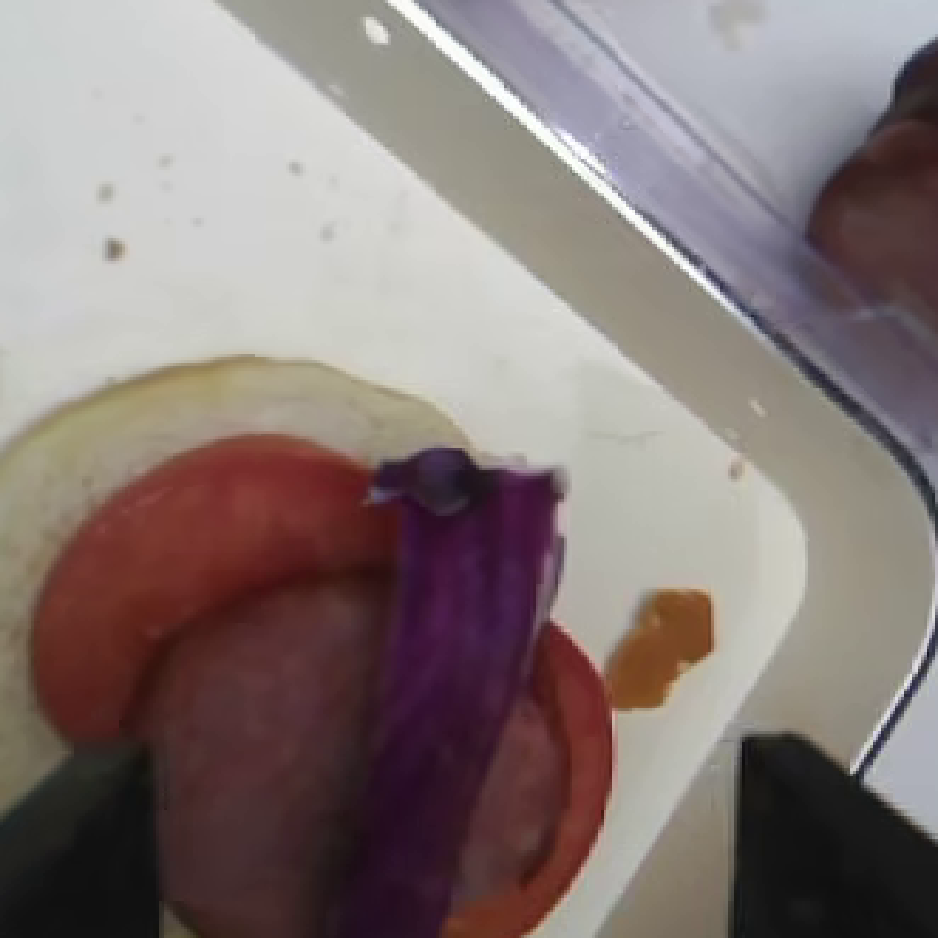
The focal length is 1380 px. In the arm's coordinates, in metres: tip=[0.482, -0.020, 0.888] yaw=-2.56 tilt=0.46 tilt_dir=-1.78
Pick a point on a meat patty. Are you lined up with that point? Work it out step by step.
Meat patty: pixel (256, 704)
Where the gripper would land: (279, 705)
Gap right in the image ≈ -0.003 m
Gap up in the image ≈ 0.001 m
Image right, in the arm's axes = (cos(yaw), sin(yaw)) = (cos(-2.56), sin(-2.56)) = (-0.836, -0.549)
Image up, in the arm's axes = (-sin(yaw), cos(yaw)) = (0.549, -0.836)
Move = gap right × image right + gap up × image up = -0.003 × (-0.836, -0.549) + 0.001 × (0.549, -0.836) = (0.003, 0.001) m
Target = tip + move = (0.482, -0.020) + (0.003, 0.001) = (0.485, -0.019) m
Distance to move = √(0.003² + 0.001²) = 0.003 m
Lined up (within 0.02 m)? 0.003 < 0.02, so yes
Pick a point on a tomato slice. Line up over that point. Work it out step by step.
Tomato slice: pixel (245, 514)
Where the gripper would land: (279, 705)
Gap right in the image ≈ -0.003 m
Gap up in the image ≈ 0.025 m
Image right, in the arm's axes = (cos(yaw), sin(yaw)) = (cos(-2.56), sin(-2.56)) = (-0.836, -0.549)
Image up, in the arm's axes = (-sin(yaw), cos(yaw)) = (0.549, -0.836)
Move = gap right × image right + gap up × image up = -0.003 × (-0.836, -0.549) + 0.025 × (0.549, -0.836) = (0.016, -0.019) m
Target = tip + move = (0.482, -0.020) + (0.016, -0.019) = (0.498, -0.039) m
Distance to move = √(0.016² + (-0.019)²) = 0.025 m
Lined up before the move (within 0.02 m)? 0.025 ≥ 0.02, so no
